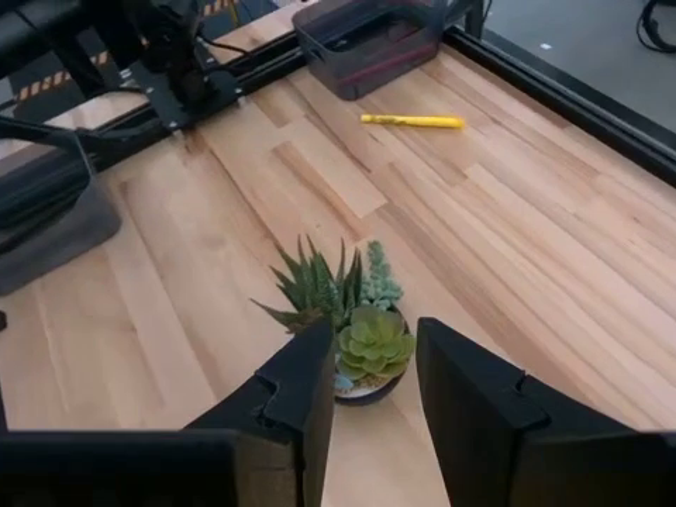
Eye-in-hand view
Q1. Which object, the surface at [599, 293] or the surface at [449, 168], has more distance to the camera?
A1. the surface at [449, 168]

Q2. Which object, the surface at [624, 162] or the surface at [448, 390], has more distance to the camera?
A2. the surface at [624, 162]

Q3. Range to the surface at [199, 278]?
A3. 52.5cm

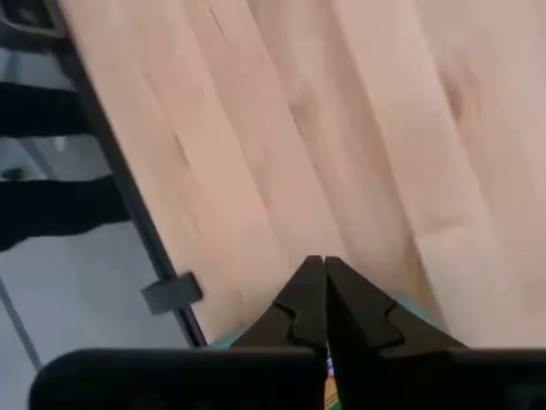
Q4. Which object, the surface at [134, 223] or the surface at [295, 63], has more distance to the camera?
A4. the surface at [134, 223]

Q5. Which object, the surface at [184, 203] or the surface at [440, 295], has more distance to the camera?
A5. the surface at [184, 203]

Q6. Range to the surface at [261, 106]?
A6. 25.3cm

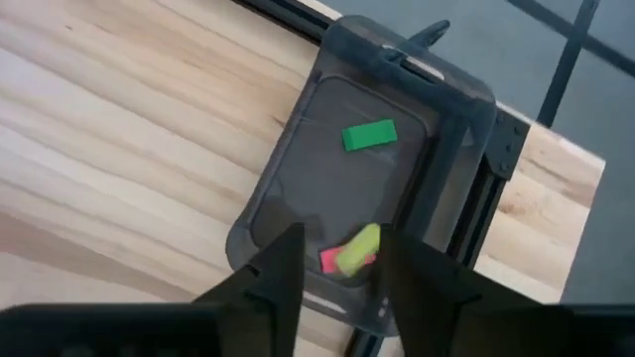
Q7. Which object, the surface at [501, 14] or the surface at [201, 195], has more distance to the camera?
A7. the surface at [501, 14]

Q8. Range to the surface at [409, 164]?
A8. 30.5cm

